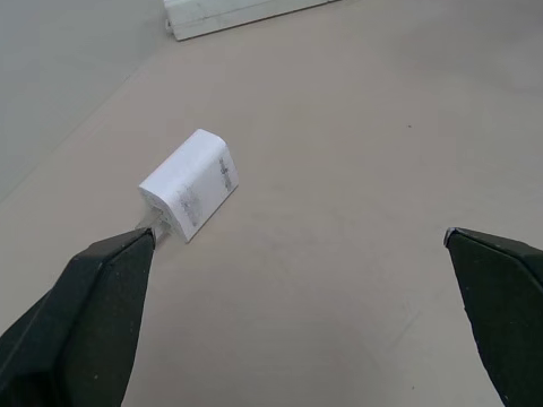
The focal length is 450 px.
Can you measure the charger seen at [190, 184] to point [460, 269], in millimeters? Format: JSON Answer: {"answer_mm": 138}
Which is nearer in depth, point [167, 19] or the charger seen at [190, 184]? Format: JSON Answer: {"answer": "charger seen at [190, 184]"}
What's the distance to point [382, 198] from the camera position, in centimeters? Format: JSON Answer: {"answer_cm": 22.1}
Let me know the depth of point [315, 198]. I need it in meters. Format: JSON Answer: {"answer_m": 0.228}
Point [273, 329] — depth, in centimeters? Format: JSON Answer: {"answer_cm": 18.7}
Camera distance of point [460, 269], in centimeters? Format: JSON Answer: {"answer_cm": 9.9}
